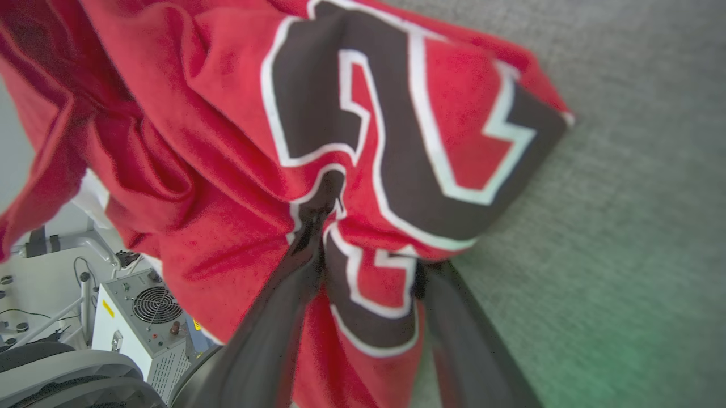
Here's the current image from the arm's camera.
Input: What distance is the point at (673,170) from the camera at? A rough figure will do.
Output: 0.05 m
